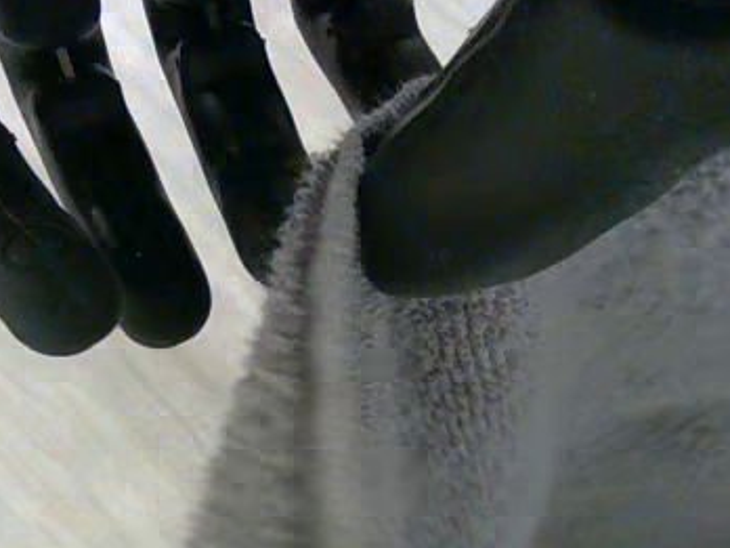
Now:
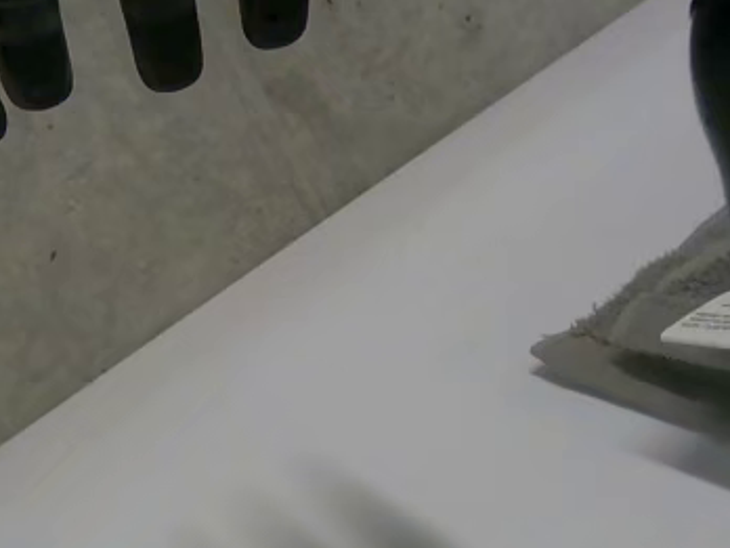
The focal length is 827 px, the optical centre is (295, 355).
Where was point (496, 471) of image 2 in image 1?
out of view
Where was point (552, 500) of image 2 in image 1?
out of view
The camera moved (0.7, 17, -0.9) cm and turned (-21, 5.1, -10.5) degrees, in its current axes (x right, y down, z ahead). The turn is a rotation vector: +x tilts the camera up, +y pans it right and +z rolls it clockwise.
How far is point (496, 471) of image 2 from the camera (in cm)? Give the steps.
Same point in image 1: out of view, so can't triangulate
Estimated depth ≈ 26.2 cm
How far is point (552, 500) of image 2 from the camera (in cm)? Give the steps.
Same point in image 1: out of view, so can't triangulate
Estimated depth ≈ 23.4 cm
